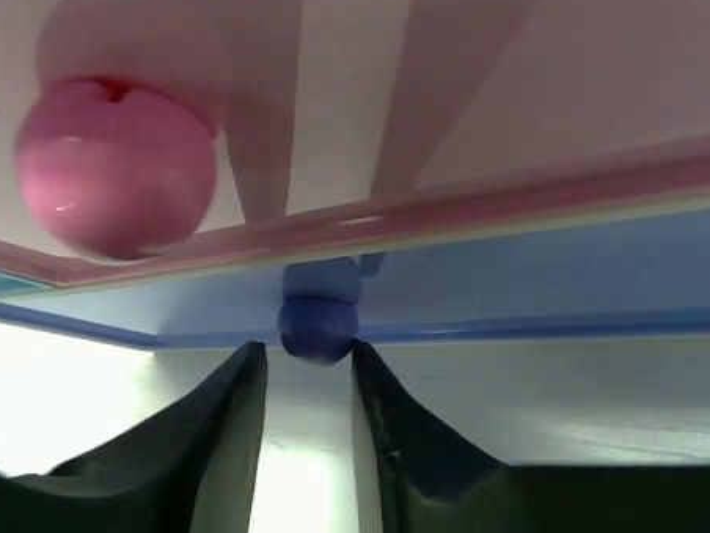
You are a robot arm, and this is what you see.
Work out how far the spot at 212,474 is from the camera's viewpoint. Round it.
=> 3 inches
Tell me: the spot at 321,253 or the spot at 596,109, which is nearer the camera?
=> The spot at 596,109
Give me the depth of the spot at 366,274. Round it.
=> 5 inches
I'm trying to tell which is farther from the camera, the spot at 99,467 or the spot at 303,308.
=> The spot at 303,308
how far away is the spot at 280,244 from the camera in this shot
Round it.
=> 4 inches
